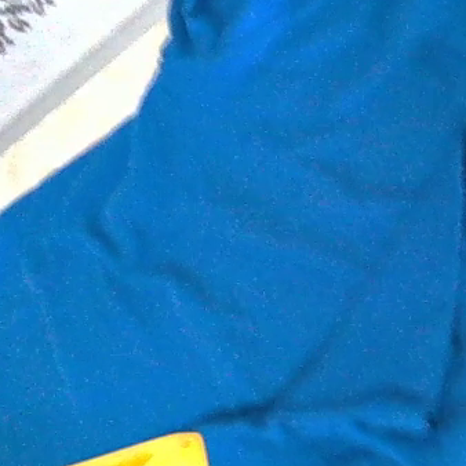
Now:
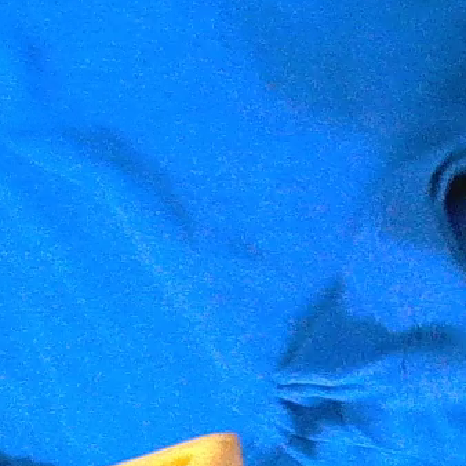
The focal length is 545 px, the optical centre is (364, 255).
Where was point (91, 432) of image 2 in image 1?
out of view
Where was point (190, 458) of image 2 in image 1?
on the gripper
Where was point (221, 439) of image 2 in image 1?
on the gripper
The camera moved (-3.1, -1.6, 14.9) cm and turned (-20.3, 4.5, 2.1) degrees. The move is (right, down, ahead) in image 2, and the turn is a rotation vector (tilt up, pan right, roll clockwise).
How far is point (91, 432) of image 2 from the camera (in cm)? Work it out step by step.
Match in image 1: out of view, so can't triangulate
Estimated depth ≈ 24.9 cm
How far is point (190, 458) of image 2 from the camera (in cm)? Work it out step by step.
Match in image 1: it moves with the camera, so can't triangulate
Estimated depth ≈ 8.0 cm
